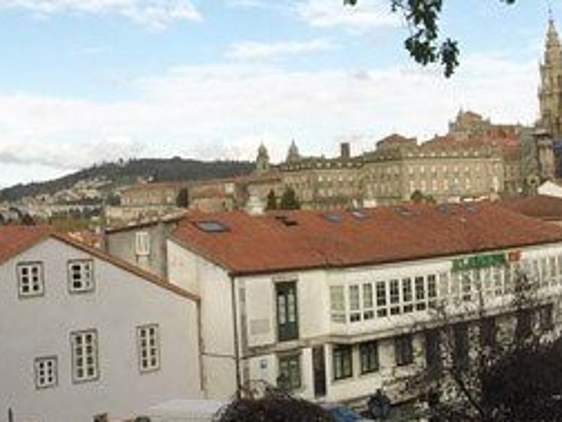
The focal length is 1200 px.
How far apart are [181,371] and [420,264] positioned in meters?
11.8

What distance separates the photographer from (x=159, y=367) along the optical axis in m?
40.3

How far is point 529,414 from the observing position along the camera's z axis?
21.2 m

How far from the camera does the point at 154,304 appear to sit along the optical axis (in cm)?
4050

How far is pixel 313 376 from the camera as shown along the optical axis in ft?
145

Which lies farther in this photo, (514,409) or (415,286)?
(415,286)

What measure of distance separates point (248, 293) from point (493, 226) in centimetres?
1639

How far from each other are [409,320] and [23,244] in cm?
1676

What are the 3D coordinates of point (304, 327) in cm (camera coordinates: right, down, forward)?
(88, 427, 4409)

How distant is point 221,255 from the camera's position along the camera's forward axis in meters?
42.5

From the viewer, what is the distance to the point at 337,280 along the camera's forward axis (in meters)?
44.7

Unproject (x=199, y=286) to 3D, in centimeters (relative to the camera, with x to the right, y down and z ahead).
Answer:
(-284, 269, 4268)

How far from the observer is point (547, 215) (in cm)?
6758

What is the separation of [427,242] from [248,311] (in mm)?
10298

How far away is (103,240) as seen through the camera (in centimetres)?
4984

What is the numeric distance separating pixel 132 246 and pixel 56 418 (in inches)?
431

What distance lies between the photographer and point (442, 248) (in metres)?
48.9

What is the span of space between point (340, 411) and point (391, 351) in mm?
8973

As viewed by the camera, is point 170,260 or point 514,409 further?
point 170,260

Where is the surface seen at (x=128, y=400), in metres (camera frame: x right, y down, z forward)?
(-4.91, 6.15, 39.12)
